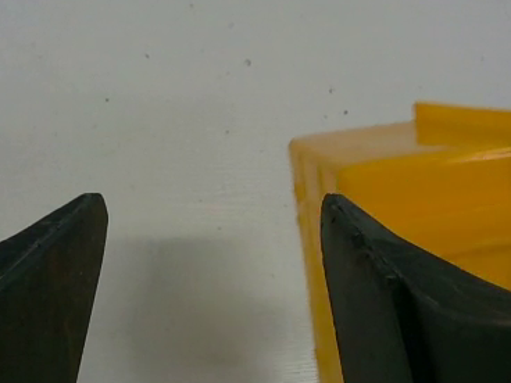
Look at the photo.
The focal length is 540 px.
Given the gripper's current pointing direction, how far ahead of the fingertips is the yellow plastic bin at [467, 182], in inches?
0.7 in

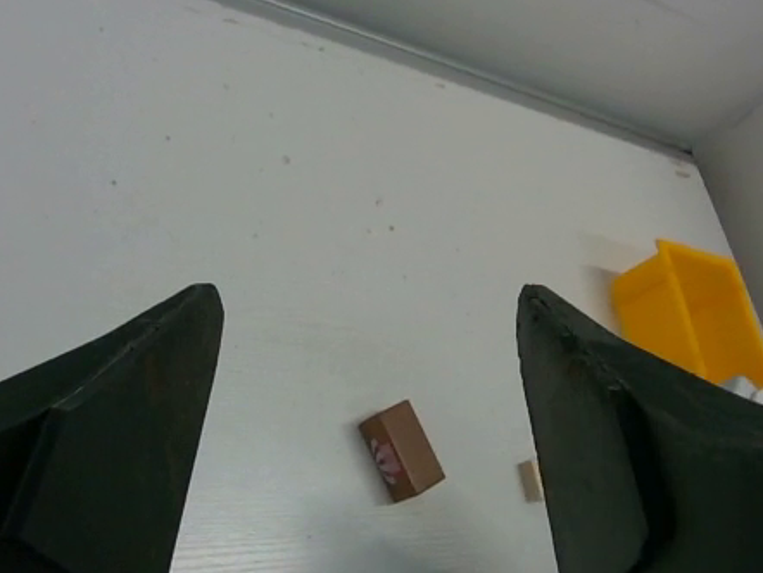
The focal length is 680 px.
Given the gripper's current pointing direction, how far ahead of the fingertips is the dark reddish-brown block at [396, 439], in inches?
3.4 in

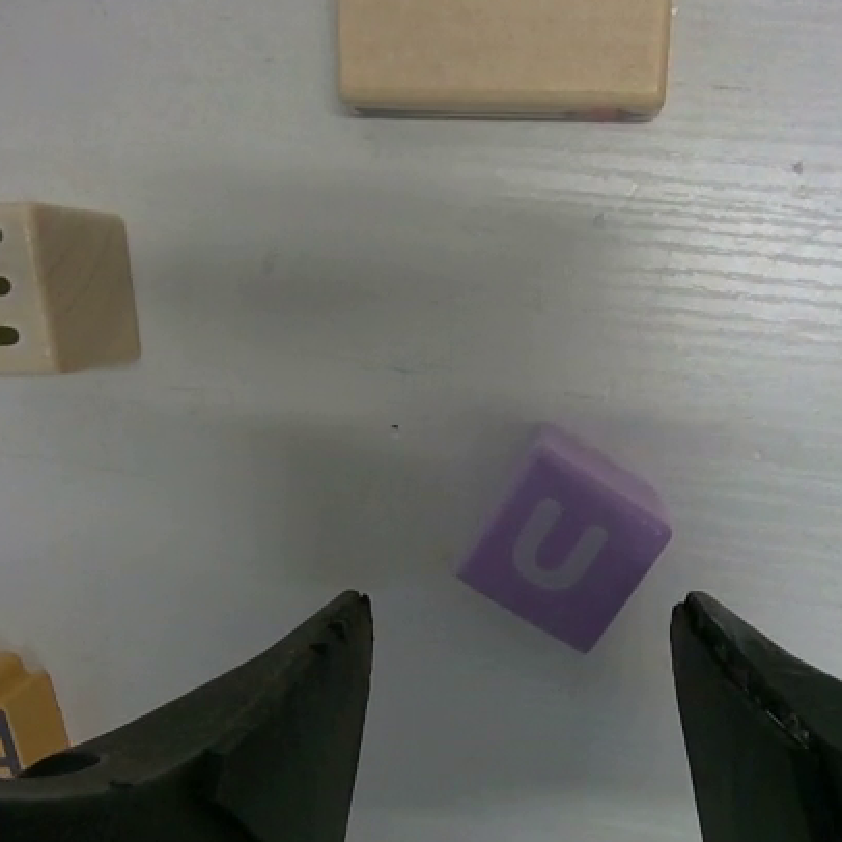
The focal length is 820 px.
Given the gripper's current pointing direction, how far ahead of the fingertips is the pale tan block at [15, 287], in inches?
1.5 in

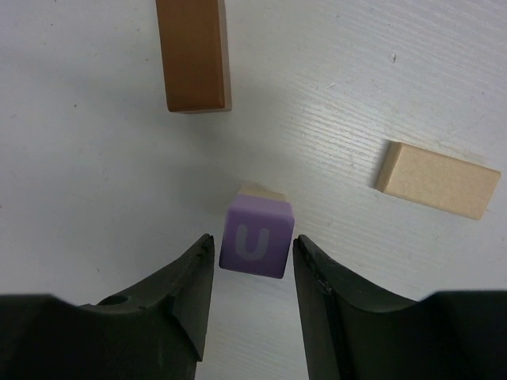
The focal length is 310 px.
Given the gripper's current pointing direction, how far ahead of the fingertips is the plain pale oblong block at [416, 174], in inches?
1.5 in

